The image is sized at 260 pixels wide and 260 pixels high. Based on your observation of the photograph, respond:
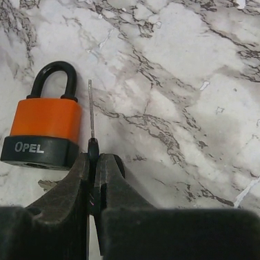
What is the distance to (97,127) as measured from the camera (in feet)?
0.56

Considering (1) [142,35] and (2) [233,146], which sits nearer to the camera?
(2) [233,146]

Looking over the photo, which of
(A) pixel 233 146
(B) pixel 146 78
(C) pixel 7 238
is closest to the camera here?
(C) pixel 7 238

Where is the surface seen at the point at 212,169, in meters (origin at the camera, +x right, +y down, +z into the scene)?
(0.044, 0.021, 0.149)

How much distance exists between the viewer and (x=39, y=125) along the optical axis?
0.16 metres

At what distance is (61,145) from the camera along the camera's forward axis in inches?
6.07

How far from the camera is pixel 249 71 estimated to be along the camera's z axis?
0.16 meters

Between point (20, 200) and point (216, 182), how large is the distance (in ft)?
0.40

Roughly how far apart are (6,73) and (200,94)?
0.471 ft

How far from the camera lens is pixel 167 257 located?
3.1 centimetres

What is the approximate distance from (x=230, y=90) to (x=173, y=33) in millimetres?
51

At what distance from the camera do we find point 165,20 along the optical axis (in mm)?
177

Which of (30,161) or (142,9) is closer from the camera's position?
(30,161)

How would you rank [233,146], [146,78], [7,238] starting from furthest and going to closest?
[146,78]
[233,146]
[7,238]

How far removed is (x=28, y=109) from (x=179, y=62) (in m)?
0.10

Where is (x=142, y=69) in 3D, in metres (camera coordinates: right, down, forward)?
(0.008, -0.038, 0.173)

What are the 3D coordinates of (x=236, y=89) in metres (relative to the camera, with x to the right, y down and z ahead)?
(0.059, -0.023, 0.156)

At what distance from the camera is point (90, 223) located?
108mm

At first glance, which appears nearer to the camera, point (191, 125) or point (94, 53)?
point (191, 125)

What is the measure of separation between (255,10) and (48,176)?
16.1cm

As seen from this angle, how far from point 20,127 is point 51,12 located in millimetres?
99

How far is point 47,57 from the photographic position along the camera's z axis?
0.637 ft

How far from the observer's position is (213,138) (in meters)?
0.15
